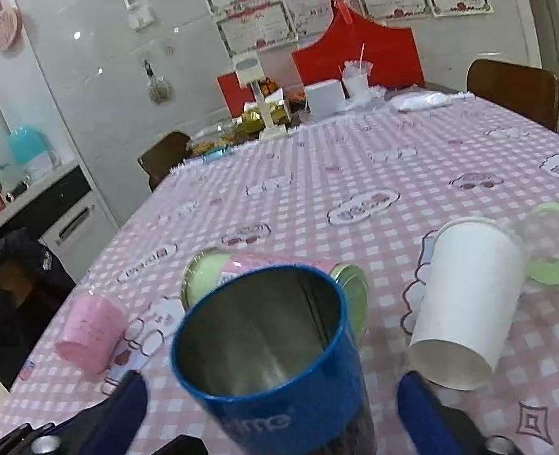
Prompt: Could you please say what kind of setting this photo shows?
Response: It shows an indoor room with a long table, chairs and pale walls.

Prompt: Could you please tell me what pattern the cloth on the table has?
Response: Pink and white checks

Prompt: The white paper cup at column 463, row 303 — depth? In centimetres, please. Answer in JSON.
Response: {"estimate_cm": 16.0}

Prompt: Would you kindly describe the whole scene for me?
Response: A shiny container with a blue rim is close to the camera, between dark gripper fingers. Around it on a long covered table are a white cup, a pink cup and a pink and green cylinder lying on its side. Farther back are a red object, some white containers and other items, with papers on the pale wall behind.

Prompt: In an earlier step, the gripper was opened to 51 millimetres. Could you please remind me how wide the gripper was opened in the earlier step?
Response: The gripper was opened to 51 millimetres.

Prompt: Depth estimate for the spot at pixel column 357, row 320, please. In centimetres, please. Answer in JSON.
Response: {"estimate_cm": 22.2}

